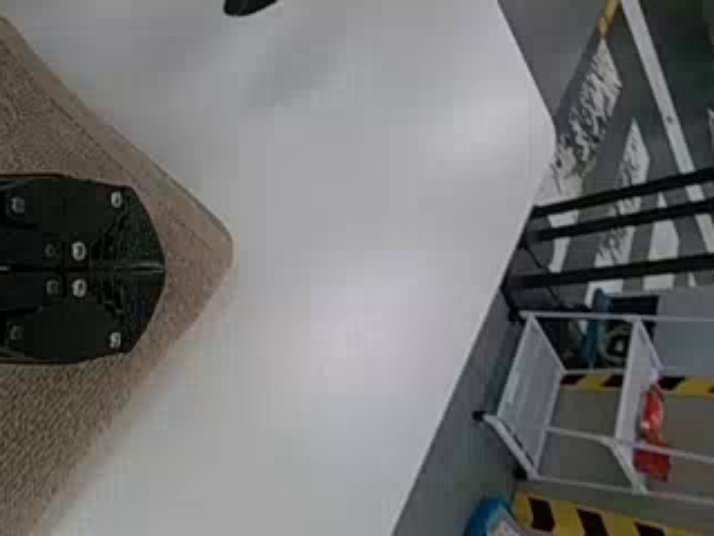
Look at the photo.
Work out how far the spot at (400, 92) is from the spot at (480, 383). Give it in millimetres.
~1702 mm
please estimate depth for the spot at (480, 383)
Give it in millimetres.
~1960 mm
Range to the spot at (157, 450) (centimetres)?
~25.0 cm
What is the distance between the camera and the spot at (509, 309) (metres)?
~2.201 m
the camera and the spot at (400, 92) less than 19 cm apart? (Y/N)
N
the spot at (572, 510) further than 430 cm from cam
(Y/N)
N
